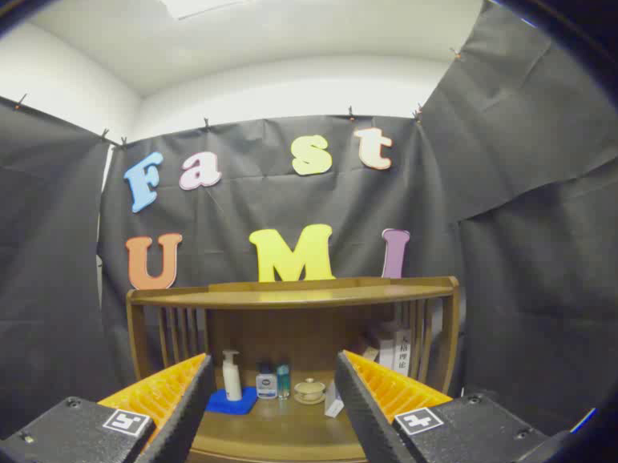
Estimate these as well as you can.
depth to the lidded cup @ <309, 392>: 543 mm
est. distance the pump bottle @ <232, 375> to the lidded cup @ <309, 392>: 212 mm
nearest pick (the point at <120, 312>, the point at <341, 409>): The point at <341, 409>
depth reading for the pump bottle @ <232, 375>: 557 mm
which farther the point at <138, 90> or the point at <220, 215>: The point at <138, 90>
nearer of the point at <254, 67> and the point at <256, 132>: The point at <256, 132>
